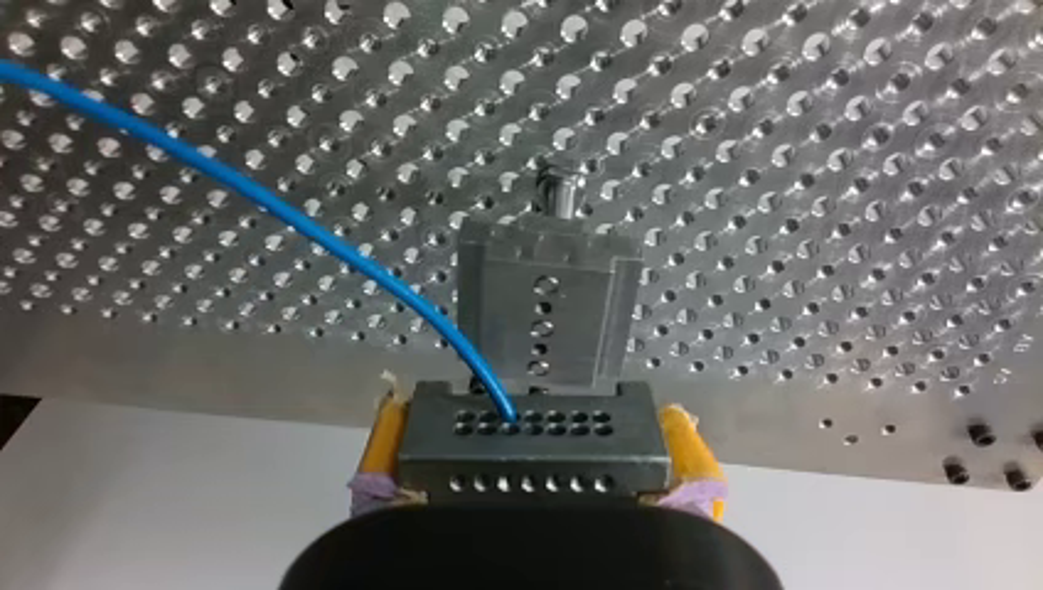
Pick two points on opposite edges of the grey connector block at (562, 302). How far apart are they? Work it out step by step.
Real size ≈ 4.3 cm
Edges: (458, 296), (632, 306)
Size in pixels = √((632 - 458)² + (306 - 296)²) = 174 px
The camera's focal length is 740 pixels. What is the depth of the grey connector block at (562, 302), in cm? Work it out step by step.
Depth = focal length × real size / size in pixels = 740 × 4.3 / 174 = 18.3 cm
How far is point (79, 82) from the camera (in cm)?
27.8
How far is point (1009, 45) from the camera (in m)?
0.238
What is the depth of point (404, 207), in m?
0.301
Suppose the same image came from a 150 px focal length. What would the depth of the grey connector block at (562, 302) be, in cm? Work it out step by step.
Depth = focal length × real size / size in pixels = 150 × 4.3 / 174 = 3.7 cm
